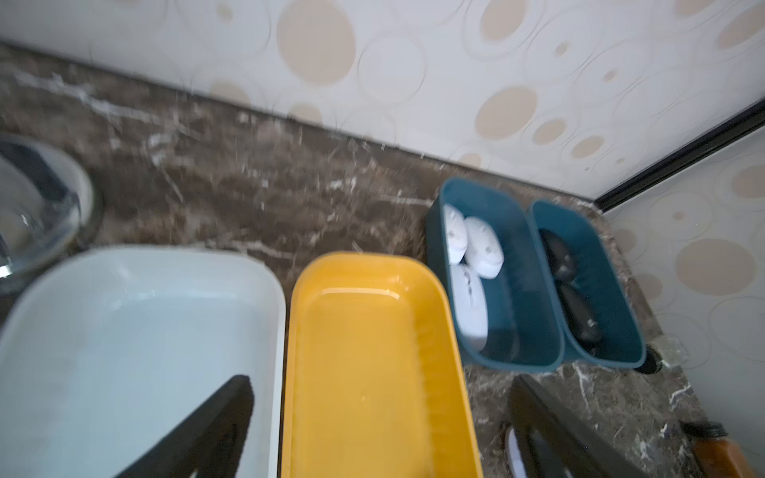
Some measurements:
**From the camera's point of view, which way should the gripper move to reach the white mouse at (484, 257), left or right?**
Right.

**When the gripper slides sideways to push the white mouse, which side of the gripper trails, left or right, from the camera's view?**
Left.

